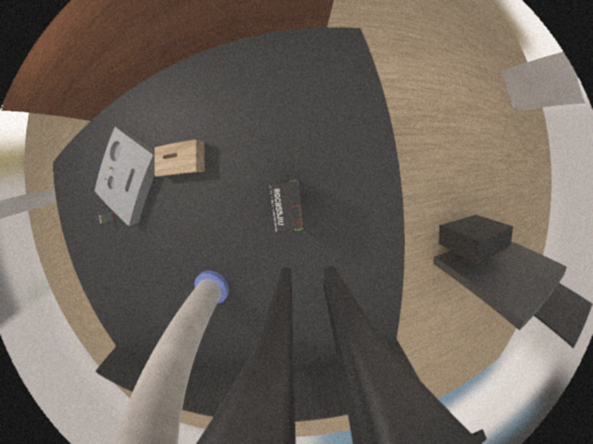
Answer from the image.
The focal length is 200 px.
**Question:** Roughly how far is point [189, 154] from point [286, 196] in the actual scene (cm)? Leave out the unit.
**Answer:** 23

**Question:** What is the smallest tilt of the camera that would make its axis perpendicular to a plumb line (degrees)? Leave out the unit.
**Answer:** 77

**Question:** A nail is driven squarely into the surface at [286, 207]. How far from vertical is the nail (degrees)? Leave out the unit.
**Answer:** 0

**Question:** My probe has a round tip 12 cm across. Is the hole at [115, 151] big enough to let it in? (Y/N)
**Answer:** N

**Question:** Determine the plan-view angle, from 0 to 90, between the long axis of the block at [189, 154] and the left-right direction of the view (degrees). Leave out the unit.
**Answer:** 0

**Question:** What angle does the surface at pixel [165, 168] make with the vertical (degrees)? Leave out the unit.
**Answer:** 89

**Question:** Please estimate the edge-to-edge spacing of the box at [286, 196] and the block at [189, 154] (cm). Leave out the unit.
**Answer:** 16

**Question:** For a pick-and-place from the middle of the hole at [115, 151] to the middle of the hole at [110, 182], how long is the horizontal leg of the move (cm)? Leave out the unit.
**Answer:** 8

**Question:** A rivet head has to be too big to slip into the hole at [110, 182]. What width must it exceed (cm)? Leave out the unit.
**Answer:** 4

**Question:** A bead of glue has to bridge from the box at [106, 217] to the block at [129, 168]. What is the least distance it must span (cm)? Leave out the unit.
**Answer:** 4

